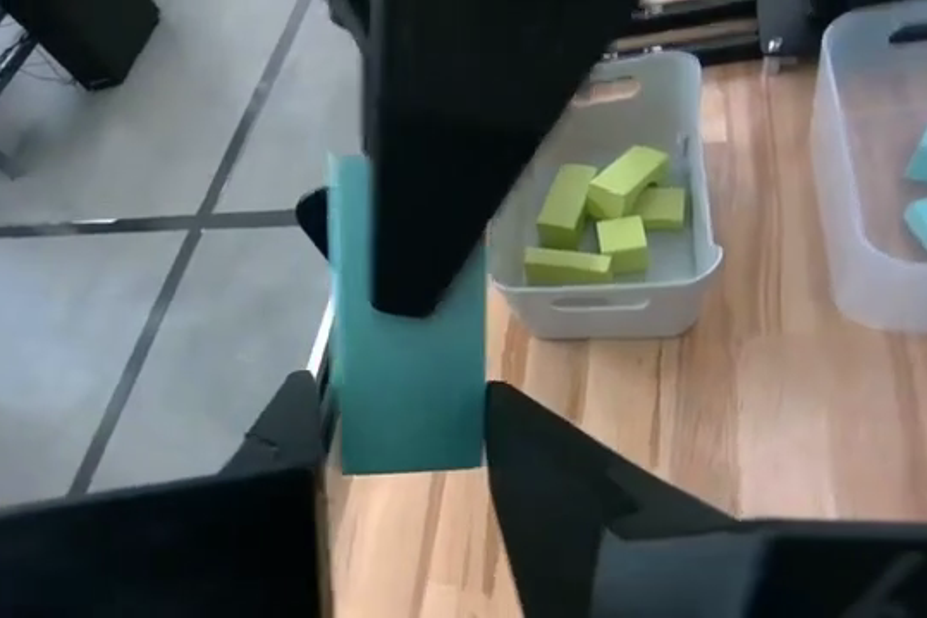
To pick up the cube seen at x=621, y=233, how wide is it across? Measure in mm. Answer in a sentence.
The estimated width of the cube seen at x=621, y=233 is 30 mm.
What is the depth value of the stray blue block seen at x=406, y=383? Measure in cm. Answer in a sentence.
The stray blue block seen at x=406, y=383 has a depth from the camera of 10.1 cm.
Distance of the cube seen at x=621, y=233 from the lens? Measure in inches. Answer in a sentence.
The cube seen at x=621, y=233 lies at roughly 15.5 in from the camera.
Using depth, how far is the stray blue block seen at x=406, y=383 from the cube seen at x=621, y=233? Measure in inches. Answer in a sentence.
A straight line from the stray blue block seen at x=406, y=383 to the cube seen at x=621, y=233 would be 13.3 in long.
